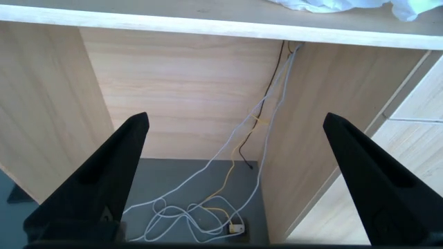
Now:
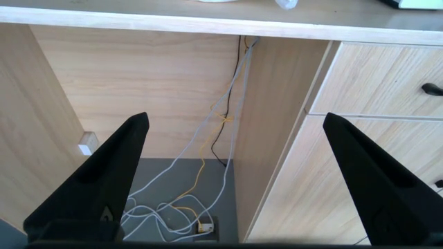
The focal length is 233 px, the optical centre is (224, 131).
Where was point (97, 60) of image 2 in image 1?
[139, 62]
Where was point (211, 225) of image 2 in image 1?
[242, 226]
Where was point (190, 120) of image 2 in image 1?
[221, 121]
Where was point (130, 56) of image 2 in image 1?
[172, 58]
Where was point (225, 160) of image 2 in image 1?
[254, 162]
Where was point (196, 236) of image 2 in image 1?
[228, 236]
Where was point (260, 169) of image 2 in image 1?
[311, 170]
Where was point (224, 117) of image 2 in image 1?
[258, 119]
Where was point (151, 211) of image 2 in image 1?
[182, 212]
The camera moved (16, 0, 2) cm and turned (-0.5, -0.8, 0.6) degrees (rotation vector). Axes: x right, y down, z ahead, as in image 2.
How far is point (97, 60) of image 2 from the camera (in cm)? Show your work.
In image 1: (139, 62)
Lens distortion: small
Without the rotation = (139, 62) rotated by (0.5, 0.8, -0.6) degrees = (142, 61)
Parallax in x = 142 - 97 = 45 px
Pixels from centre = 142 - 224 = -82 px
Depth = (focal length · move right - pixels from centre · move ahead) / parallax = (233 · 16 - (-82) · 2) / 45 = (3728 - (-164)) / 45 = 3892 / 45 = 86.5 cm
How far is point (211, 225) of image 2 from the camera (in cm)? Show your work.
In image 1: (242, 226)
Lens distortion: small
Without the rotation = (242, 226) rotated by (0.5, 0.8, -0.6) degrees = (246, 224)
Parallax in x = 246 - 211 = 35 px
Pixels from centre = 246 - 224 = 22 px
Depth = (focal length · move right - pixels from centre · move ahead) / parallax = (233 · 16 - 22 · 2) / 35 = (3728 - 44) / 35 = 3684 / 35 = 105.3 cm
